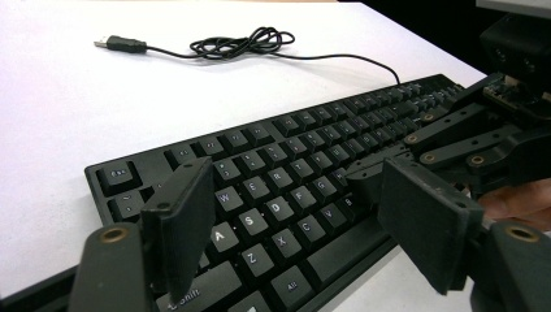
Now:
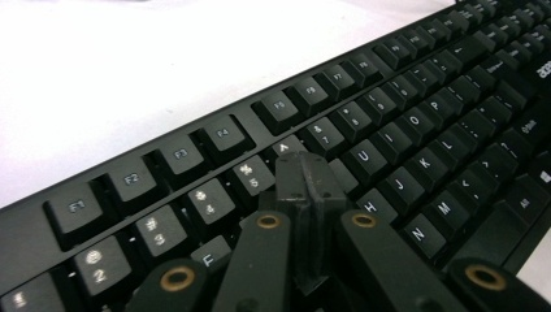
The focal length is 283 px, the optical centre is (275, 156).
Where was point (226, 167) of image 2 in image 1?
[261, 147]
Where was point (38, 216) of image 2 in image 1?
[163, 156]
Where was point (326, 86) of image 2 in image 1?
[315, 116]
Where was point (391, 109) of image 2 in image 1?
[353, 132]
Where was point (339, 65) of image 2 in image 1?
[322, 107]
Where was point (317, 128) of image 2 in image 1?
[310, 136]
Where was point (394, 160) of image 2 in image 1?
[354, 157]
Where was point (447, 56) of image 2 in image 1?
[388, 110]
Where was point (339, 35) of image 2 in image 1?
[323, 96]
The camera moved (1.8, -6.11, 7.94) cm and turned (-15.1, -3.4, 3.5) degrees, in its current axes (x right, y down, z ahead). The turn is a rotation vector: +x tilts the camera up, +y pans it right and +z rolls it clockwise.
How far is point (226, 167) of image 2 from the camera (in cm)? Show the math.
In image 1: (261, 147)
Lens distortion: small
With the camera's turn undone = (261, 147) rotated by (15.1, 3.4, -3.5) degrees = (275, 70)
Disparity in y = 70 - 167 = -97 px
Pixels from centre = 70 - 156 = -86 px
Depth = (focal length · move down - pixels from centre · move ahead) / disparity = (283 · (-6.11) - (-86) · 7.94) / (-97) = (-1729.13 - (-682.84)) / (-97) = -1046.29 / (-97) = 10.8 cm
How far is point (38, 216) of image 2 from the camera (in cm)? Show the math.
In image 1: (163, 156)
Lens distortion: small
With the camera's turn undone = (163, 156) rotated by (15.1, 3.4, -3.5) degrees = (177, 87)
Disparity in x = 177 - 38 = 139 px
Pixels from centre = 177 - 275 = -98 px
Depth = (focal length · move right - pixels from centre · move ahead) / disparity = (283 · 1.8 - (-98) · 7.94) / 139 = (509.4 - (-778.12)) / 139 = 1287.52 / 139 = 9.3 cm
